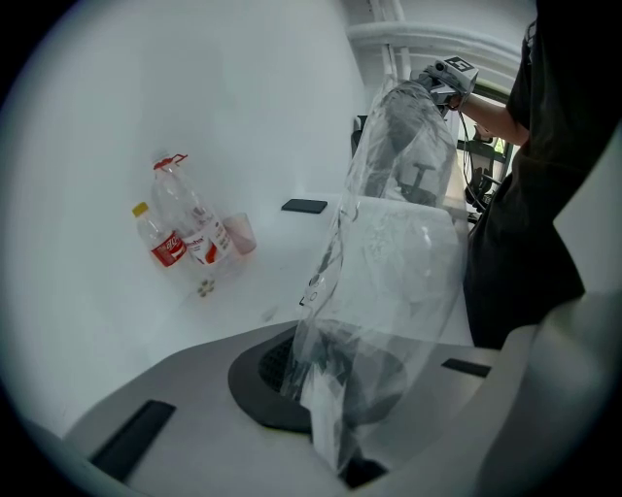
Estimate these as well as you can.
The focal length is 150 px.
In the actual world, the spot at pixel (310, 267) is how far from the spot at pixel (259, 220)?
264 millimeters.

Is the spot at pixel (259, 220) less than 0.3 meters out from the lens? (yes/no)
No.

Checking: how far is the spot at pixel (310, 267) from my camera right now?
333 millimeters.

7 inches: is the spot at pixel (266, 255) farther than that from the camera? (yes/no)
Yes.

